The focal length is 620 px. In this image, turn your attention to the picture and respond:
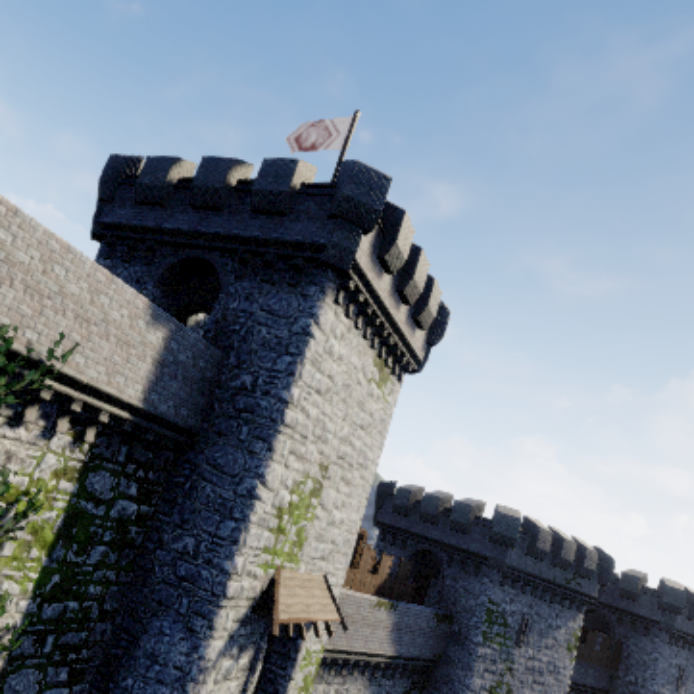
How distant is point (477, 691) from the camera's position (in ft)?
120

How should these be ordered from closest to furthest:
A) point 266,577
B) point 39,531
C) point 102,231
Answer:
point 39,531
point 266,577
point 102,231

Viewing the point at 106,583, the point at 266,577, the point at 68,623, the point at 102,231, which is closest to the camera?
the point at 68,623

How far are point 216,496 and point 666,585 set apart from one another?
4372cm

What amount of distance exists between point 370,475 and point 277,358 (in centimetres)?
918

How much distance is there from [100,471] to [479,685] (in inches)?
1180

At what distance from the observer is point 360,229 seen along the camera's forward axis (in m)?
18.8

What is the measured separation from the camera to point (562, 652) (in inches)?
1635

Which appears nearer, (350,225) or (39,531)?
(39,531)

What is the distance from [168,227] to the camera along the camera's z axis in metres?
20.8

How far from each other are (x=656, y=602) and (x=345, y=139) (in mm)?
44141

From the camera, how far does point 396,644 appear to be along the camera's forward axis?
33.2 meters

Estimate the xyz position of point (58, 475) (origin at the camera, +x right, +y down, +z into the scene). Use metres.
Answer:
(-6.94, 3.10, 13.88)

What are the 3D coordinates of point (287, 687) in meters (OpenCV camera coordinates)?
(-2.14, 11.62, 21.02)

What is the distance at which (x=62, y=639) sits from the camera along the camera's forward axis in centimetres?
1495

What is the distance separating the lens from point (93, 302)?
13.3 meters

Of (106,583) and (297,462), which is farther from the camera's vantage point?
(297,462)

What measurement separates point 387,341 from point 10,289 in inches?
585

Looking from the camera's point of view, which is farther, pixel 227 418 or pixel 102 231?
pixel 102 231

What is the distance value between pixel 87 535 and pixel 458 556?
29.1 metres

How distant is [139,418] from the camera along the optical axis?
15.7m

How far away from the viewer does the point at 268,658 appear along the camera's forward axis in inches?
845

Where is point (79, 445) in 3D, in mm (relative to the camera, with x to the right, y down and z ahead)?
(-6611, 2426, 14342)
